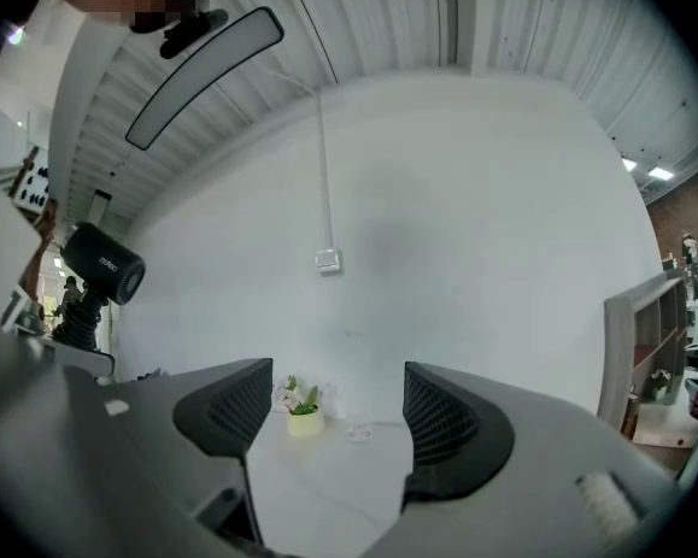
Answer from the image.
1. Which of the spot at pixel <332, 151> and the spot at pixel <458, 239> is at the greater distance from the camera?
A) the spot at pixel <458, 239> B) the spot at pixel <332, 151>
B) the spot at pixel <332, 151>
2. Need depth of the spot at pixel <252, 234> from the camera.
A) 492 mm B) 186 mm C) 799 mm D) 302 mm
C) 799 mm
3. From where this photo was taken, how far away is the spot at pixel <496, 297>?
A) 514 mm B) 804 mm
A) 514 mm
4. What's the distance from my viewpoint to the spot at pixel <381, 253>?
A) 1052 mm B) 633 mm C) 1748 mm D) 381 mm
B) 633 mm
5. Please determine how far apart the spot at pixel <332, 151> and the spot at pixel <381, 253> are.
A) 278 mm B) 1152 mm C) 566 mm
C) 566 mm
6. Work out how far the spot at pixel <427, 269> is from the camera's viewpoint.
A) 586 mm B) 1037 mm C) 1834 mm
A) 586 mm
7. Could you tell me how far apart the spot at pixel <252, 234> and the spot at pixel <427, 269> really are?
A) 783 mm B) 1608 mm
A) 783 mm
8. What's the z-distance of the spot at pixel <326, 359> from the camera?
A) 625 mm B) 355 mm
A) 625 mm
